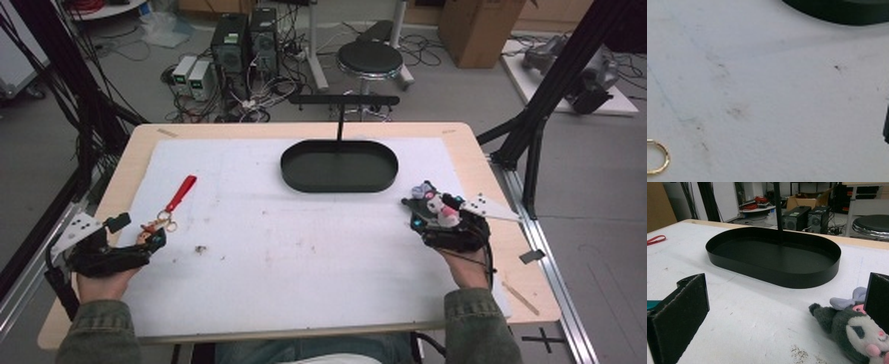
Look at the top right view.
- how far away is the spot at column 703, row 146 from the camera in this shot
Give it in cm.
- 20.8 cm
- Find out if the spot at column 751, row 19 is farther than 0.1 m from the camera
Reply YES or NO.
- YES
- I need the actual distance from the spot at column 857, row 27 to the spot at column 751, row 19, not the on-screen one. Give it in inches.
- 5.3 in
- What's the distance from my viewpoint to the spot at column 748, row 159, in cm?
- 21.1 cm
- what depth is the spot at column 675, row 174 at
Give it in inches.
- 7.4 in
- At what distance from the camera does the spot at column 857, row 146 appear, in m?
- 0.250 m
